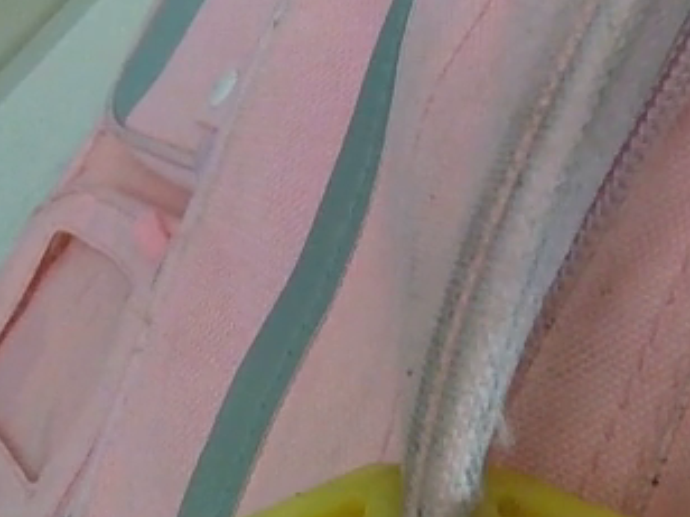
(1) Compute the norm of the vector from the point at (534, 515) to the point at (455, 495). In inches, please. Leave out the unit.
Solution: 0.4
(2) Which is closest to the camera between the point at (677, 283) and the point at (21, 83)?
Solution: point at (677, 283)
(3) how far away is the point at (677, 314) from the camera in this shot
In inches, please. Leave out the unit.
Solution: 3.6
(4) From this vantage point, how far off is the point at (653, 486)? In inches, please. Leave out the unit.
Solution: 3.5
(5) depth of the point at (455, 495)
In inches, please. Leave out the unit.
Solution: 3.0
(6) How much distance lies between the point at (677, 283) and the point at (574, 459), point to point? In inches, please. Leave out the unit.
Solution: 0.9
